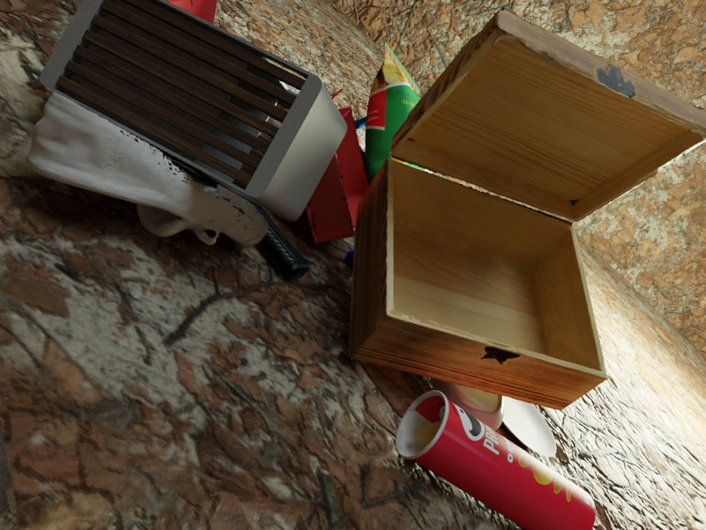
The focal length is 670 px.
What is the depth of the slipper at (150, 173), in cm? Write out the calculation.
Edges: (35, 124), (255, 244)
Real span across the line of sight ~ 22.3 cm
Span in pixels = sqrt((255 - 35)**2 + (244 - 124)**2) = 251 px
Distance = focal length * real span / span in pixels = 670 * 22.3 / 251 = 59.5 cm
